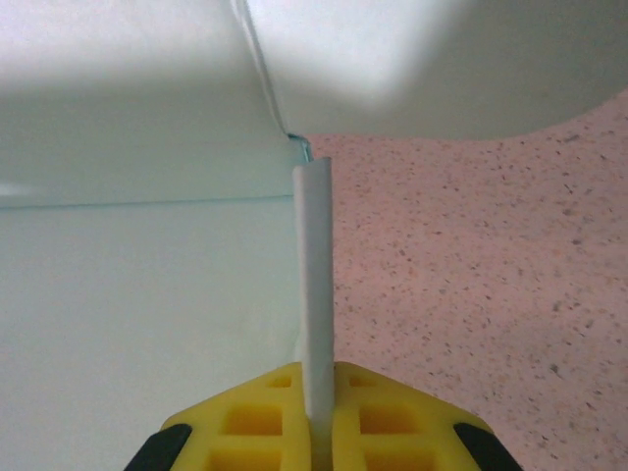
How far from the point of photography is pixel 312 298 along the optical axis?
2.65 inches

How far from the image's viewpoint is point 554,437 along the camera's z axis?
0.621 ft

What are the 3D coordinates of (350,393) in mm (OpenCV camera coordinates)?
(7, 29, 73)

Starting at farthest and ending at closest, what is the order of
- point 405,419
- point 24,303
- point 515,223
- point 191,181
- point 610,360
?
point 515,223
point 610,360
point 24,303
point 191,181
point 405,419

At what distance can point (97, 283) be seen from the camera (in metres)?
0.117

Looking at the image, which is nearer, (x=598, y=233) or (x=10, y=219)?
(x=10, y=219)

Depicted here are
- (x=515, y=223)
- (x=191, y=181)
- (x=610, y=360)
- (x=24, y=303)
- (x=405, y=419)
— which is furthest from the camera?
(x=515, y=223)

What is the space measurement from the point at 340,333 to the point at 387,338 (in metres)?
0.039

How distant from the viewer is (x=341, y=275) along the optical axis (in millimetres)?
297

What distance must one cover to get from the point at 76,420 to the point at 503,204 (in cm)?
23.5

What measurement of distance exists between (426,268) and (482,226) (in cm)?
4.4

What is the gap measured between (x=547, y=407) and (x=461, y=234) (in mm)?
106

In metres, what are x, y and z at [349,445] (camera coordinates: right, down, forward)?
(0.005, 0.031, 0.058)

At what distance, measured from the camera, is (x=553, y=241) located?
8.31 inches

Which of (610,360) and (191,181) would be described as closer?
(191,181)

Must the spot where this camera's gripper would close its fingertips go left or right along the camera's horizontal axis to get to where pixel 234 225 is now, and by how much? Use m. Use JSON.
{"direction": "left", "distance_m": 0.025}

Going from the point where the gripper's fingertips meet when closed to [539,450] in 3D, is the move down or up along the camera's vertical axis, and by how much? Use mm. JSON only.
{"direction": "down", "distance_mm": 72}

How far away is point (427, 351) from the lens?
240 millimetres

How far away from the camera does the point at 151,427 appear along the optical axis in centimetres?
11.8

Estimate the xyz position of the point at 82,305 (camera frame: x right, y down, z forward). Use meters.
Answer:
(-0.072, 0.020, 0.118)

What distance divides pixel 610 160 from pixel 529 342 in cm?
10.7

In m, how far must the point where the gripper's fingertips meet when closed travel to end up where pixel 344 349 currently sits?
0.192

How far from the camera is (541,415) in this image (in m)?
0.195

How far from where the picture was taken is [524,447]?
196mm

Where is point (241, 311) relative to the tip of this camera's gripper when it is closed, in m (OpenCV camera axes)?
(-0.023, -0.013, 0.020)

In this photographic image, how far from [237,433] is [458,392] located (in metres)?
0.190

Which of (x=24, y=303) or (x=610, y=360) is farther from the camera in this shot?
(x=610, y=360)
